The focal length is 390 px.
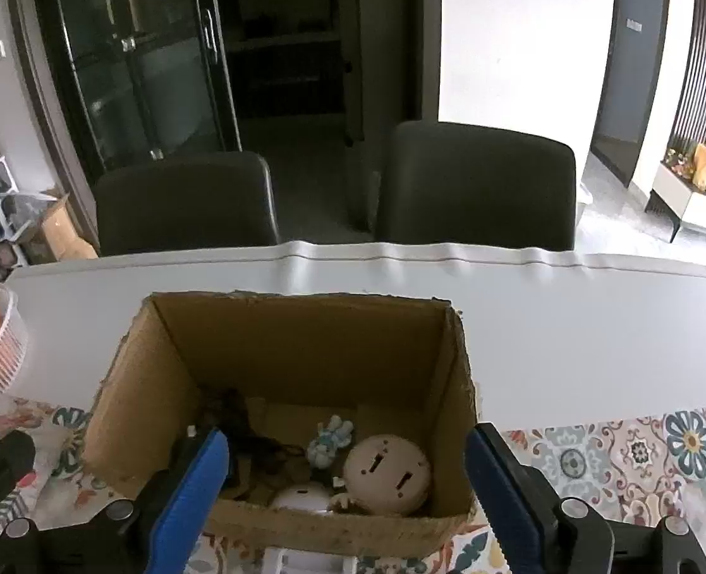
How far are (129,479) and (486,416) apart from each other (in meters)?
0.316

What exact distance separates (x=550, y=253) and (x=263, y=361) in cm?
45.4

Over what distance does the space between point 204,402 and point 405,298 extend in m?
0.227

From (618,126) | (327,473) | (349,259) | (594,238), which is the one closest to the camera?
(327,473)

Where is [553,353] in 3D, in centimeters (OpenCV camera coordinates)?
(23.4, 7.2, 40.6)

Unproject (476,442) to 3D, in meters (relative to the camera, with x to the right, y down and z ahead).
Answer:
(0.033, 0.040, 0.093)

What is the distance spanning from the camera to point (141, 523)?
60 mm

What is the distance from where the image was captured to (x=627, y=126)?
2499 millimetres

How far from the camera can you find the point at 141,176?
0.589 meters

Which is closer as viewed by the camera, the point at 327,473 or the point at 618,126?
the point at 327,473

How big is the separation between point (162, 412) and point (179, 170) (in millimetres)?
439

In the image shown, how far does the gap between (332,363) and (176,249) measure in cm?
44.1

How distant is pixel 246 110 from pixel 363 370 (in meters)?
3.166

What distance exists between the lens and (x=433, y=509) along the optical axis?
260 mm

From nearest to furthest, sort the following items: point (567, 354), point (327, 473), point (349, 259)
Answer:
point (327, 473), point (567, 354), point (349, 259)

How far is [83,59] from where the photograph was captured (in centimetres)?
108.4

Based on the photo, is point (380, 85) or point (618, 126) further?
point (618, 126)

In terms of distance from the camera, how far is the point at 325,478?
29.7 cm

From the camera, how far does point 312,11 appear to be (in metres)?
2.384

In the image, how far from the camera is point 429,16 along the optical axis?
964 millimetres

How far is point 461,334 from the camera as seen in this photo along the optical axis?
0.776 feet

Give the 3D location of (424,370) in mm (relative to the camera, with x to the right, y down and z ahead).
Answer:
(58, 66, 304)
